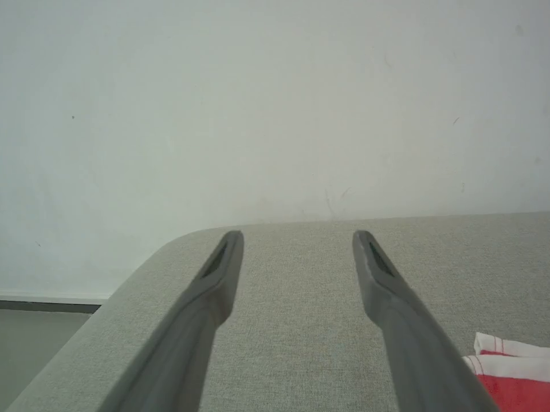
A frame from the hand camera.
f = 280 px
Point column 262, row 196 — depth? Reply in plain English.
The depth is 24.5 inches.
Is point column 520, row 92 or is point column 458, row 329 the farther one from the camera? Reply in plain English.
That would be point column 520, row 92.
How far is point column 172, row 280 from point column 209, row 242? Reply in plain English.
They're about 3.9 inches apart.
What distance is point column 209, row 242 from the camera at? Reply in plain English.
Estimated at 18.7 inches.
Measure point column 330, row 199 to point column 262, row 196, straight line. Reply in plain English.
Best guess: 5.8 inches.
Please report how much more distance separates the camera from point column 113, row 196 than from point column 330, row 199. Reply in plain English.
That's about 4.0 inches.
Tell me the distance between point column 520, row 92 and point column 113, row 196. Reply in plain English.
About 33.4 inches apart.
